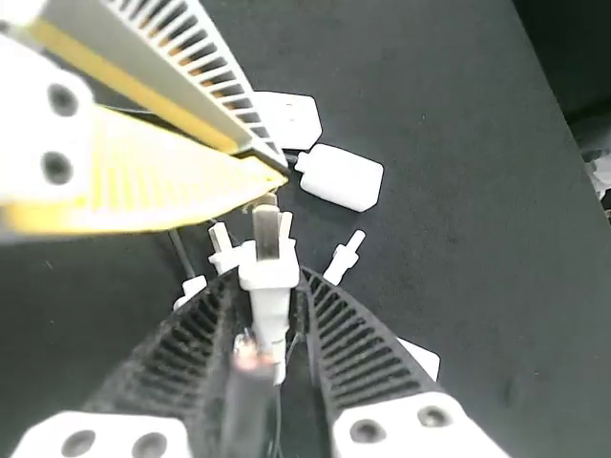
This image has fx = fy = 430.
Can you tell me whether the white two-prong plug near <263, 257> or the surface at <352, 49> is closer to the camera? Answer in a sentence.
Of the white two-prong plug near <263, 257> and the surface at <352, 49>, nearest the camera position is the white two-prong plug near <263, 257>.

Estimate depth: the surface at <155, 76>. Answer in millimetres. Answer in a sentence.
Relative to the camera, the surface at <155, 76> sits at a depth of 100 mm.

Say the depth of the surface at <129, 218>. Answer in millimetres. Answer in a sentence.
From the viewpoint of this photo, the surface at <129, 218> is 76 mm away.

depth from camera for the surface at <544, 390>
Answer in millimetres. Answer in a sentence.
The surface at <544, 390> is at a depth of 334 mm.

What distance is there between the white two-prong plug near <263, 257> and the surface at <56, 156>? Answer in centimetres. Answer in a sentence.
As the crow flies, the white two-prong plug near <263, 257> to the surface at <56, 156> is 6.3 cm.

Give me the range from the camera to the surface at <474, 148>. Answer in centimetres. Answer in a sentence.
The surface at <474, 148> is at a depth of 36.7 cm.

